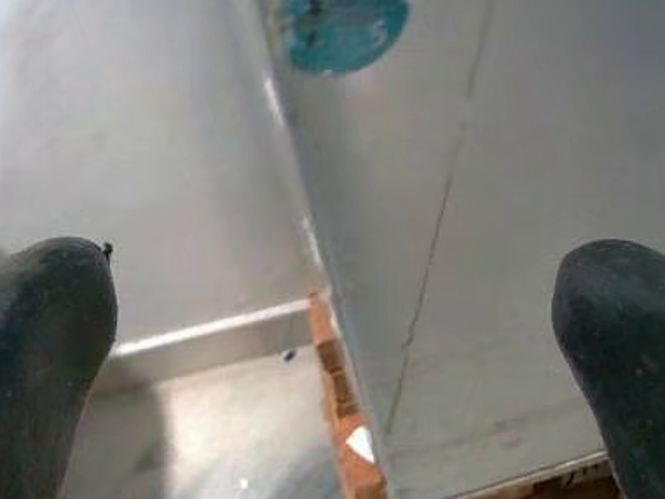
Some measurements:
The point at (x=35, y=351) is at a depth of 0.072 metres.
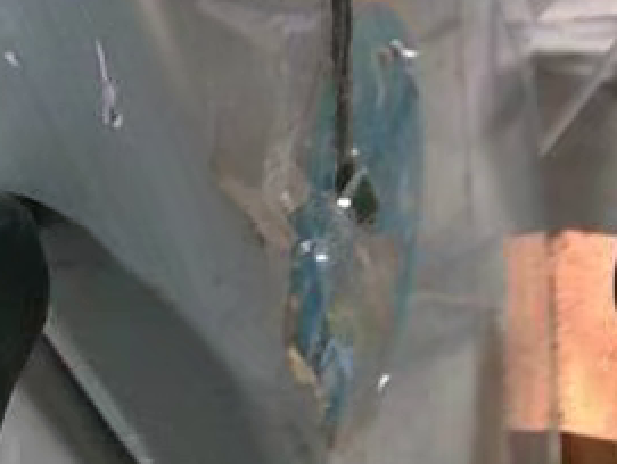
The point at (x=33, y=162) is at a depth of 0.093 metres.
